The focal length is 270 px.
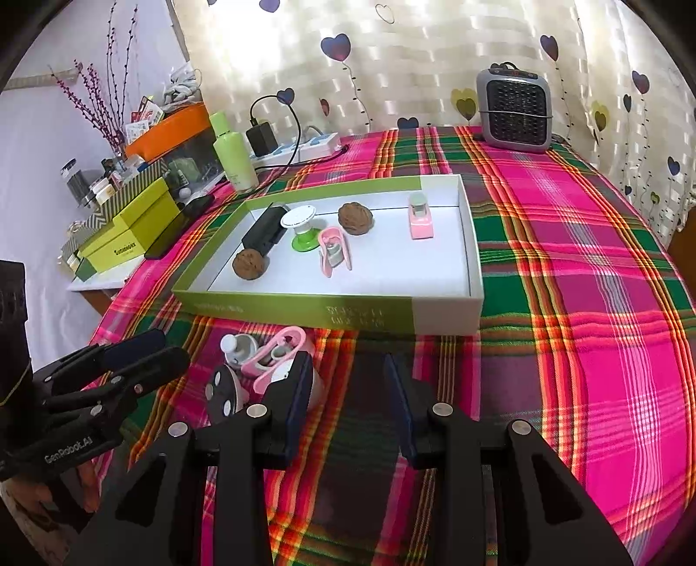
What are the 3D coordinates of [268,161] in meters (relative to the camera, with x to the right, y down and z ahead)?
(-0.152, -0.254, 0.464)

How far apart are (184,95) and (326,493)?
2.371ft

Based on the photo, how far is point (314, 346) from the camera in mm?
170

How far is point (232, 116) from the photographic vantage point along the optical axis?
535mm

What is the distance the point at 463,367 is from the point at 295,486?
11.3cm

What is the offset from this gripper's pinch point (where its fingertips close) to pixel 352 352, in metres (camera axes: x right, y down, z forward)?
(0.002, 0.001, 0.032)

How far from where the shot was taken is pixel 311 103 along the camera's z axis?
19.69 inches

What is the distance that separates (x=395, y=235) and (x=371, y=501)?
0.654ft

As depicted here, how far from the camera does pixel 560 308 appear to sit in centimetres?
13.7

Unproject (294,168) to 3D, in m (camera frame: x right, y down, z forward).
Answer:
(-0.093, -0.221, 0.436)

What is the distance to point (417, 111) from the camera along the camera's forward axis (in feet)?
1.492

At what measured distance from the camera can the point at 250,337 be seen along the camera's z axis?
6.94 inches

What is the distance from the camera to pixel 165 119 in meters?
0.407

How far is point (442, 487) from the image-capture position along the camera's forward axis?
49mm

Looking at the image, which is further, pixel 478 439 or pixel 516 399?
pixel 516 399

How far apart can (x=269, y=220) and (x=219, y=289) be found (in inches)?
3.32

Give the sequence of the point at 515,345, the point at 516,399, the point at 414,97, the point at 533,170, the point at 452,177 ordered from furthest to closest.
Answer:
the point at 414,97 > the point at 533,170 > the point at 452,177 > the point at 515,345 > the point at 516,399

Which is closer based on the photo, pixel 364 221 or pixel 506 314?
pixel 506 314

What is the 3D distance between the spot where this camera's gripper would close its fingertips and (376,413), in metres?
0.032

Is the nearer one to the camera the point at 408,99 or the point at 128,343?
the point at 128,343

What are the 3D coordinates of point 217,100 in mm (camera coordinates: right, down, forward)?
(-318, -473, 478)

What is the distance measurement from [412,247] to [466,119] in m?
0.454

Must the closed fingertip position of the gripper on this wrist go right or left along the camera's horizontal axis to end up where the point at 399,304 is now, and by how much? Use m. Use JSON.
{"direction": "right", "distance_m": 0.027}

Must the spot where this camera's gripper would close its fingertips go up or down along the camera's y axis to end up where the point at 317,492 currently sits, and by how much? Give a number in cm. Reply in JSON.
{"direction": "down", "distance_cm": 6.6}

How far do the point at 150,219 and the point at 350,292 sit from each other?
0.467 m

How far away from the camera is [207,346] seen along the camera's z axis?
0.646 ft

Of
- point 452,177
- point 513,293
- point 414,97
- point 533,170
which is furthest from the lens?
point 414,97
